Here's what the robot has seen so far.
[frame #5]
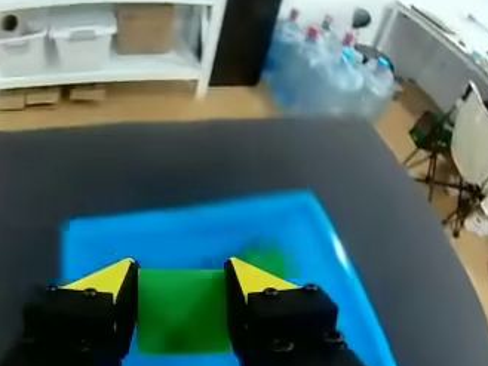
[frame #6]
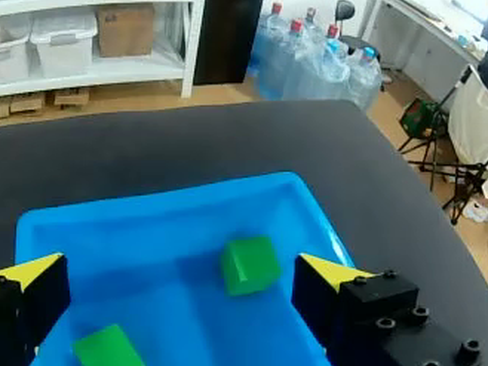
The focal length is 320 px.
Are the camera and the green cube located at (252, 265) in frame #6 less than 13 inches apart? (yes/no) Yes.
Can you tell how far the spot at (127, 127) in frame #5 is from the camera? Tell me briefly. 12.7 inches.
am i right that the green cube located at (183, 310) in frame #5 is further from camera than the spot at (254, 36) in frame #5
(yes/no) No.
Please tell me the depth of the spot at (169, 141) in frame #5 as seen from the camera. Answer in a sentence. It's roughly 12.8 inches from the lens.
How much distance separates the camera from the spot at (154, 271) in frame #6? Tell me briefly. Maybe 7.9 inches.
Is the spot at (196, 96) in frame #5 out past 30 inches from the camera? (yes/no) Yes.
